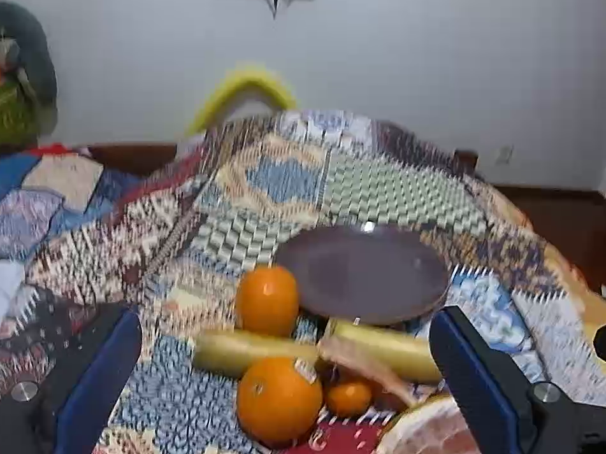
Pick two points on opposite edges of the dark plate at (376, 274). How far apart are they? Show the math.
True span ≈ 19.2 cm
Edges: (274, 259), (448, 284)
Span in the image = sqrt((448 - 274)^2 + (284 - 259)^2) = 176 px
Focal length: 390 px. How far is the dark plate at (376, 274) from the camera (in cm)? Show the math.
Distance = focal length * true span / span in the image = 390 * 19.2 / 176 = 42.5 cm
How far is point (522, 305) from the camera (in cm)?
38.2
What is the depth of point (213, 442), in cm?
23.2
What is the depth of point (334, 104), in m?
1.620
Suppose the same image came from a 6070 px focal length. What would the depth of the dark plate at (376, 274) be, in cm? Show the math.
Distance = focal length * true span / span in the image = 6070 * 19.2 / 176 = 662.2 cm
